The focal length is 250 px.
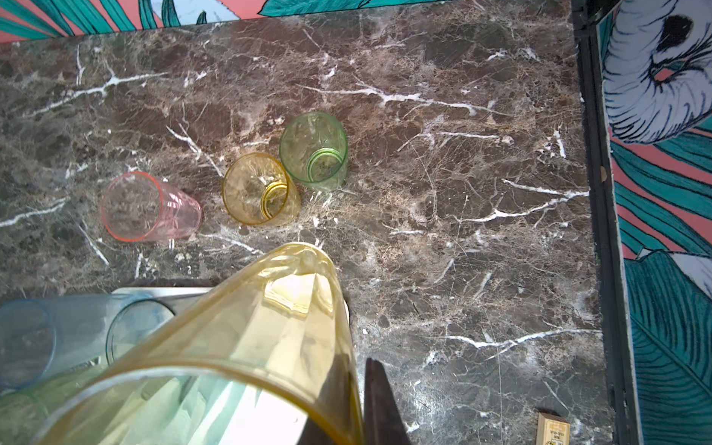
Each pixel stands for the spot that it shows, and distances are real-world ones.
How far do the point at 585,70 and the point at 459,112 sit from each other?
7.94 inches

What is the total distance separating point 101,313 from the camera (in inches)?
11.81

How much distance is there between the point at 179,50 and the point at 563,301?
702 mm

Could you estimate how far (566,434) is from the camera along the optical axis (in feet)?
1.04

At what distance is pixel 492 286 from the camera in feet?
1.18

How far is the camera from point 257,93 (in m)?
0.42

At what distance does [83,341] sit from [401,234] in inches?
15.74

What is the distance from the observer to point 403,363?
356mm

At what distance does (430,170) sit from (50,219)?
0.63 meters

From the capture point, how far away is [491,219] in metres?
0.37

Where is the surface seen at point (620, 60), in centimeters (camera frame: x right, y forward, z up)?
(40.5, 40.7, 23.2)

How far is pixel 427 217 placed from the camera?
37.7cm

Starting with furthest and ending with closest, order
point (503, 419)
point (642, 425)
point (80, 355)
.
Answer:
point (642, 425), point (503, 419), point (80, 355)

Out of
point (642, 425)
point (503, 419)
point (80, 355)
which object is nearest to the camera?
point (80, 355)

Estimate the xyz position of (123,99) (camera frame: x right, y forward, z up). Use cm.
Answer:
(-40.0, 43.6, 19.8)

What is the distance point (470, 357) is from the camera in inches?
13.80

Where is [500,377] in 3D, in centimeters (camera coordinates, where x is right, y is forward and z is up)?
(19.6, 34.5, -19.7)

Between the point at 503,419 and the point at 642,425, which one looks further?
the point at 642,425

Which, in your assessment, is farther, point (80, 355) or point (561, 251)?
point (561, 251)

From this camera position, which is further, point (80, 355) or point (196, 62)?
point (196, 62)

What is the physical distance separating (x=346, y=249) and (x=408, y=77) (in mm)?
267

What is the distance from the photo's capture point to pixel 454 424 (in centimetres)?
34.2

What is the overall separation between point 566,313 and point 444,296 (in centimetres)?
16.2
